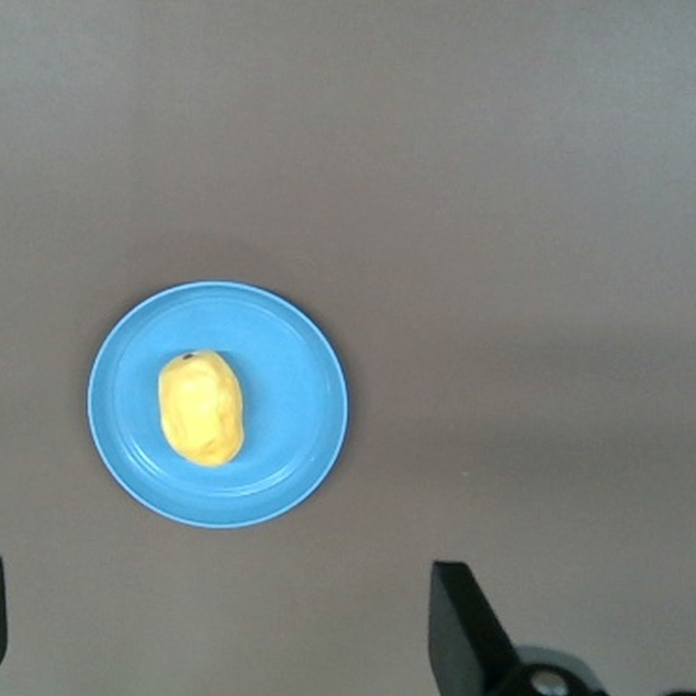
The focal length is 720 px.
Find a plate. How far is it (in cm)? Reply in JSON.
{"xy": [280, 357], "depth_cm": 56.0}
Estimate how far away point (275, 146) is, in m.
0.531
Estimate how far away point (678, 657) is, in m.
0.618
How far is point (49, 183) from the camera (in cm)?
54.1
